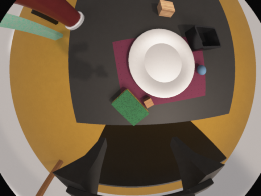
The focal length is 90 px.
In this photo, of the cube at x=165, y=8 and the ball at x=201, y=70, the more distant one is the ball.
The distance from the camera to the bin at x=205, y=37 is 25.4 centimetres.
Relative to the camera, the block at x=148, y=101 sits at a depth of 30.9 centimetres.
